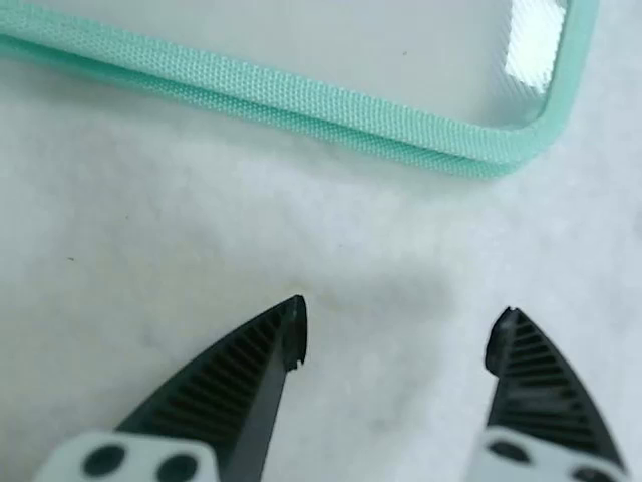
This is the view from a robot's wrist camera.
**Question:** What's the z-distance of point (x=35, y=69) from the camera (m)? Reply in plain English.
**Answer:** It's 0.166 metres away.

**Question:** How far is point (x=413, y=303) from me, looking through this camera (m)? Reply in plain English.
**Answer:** Somewhere near 0.180 metres.

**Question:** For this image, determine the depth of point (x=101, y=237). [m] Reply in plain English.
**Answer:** The depth is 0.167 metres.

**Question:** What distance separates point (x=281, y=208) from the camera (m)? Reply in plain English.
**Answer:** Its depth is about 0.175 metres.

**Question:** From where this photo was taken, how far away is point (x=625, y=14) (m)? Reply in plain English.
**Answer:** 0.194 metres or so.

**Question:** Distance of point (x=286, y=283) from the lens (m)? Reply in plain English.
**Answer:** Maybe 0.174 metres.

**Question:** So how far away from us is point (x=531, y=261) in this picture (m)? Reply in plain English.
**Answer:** The camera is 0.187 metres from point (x=531, y=261).

